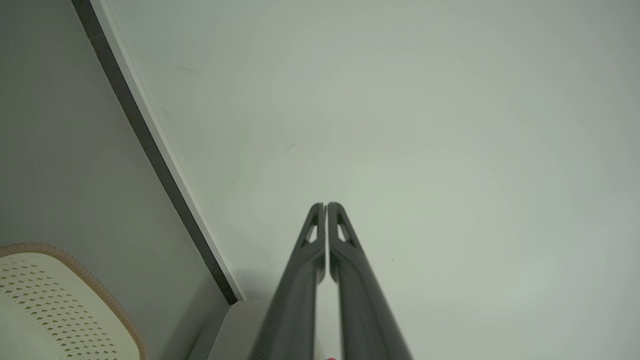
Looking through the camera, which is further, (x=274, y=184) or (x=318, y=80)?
(x=274, y=184)

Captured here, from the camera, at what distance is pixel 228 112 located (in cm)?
56.5

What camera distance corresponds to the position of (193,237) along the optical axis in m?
0.756

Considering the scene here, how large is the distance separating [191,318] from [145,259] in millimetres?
250

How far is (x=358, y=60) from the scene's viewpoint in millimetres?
496

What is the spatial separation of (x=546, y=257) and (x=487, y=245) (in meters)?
0.193

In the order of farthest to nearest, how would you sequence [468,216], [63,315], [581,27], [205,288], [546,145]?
[205,288] → [468,216] → [546,145] → [581,27] → [63,315]

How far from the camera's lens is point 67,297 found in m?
0.340

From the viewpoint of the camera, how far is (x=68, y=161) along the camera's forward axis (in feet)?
1.440

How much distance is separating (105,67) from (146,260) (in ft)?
1.510

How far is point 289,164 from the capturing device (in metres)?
0.620

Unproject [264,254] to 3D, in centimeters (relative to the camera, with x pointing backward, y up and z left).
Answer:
(-78.1, -20.3, 17.7)

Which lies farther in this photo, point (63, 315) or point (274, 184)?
point (274, 184)

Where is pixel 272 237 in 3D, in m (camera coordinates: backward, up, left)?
(-0.742, -0.141, 0.145)

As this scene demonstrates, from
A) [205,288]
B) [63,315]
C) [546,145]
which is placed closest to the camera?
[63,315]

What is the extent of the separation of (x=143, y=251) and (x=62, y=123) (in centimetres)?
31.9

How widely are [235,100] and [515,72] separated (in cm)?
60.3

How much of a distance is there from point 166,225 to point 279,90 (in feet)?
1.582

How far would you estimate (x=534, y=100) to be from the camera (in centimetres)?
50.6

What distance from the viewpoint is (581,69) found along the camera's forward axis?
46.6 centimetres

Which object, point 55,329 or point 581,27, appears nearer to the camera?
point 55,329

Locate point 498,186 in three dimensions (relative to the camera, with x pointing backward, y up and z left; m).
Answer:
(-0.610, 0.011, -0.459)

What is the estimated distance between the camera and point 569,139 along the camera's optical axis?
53.5 cm
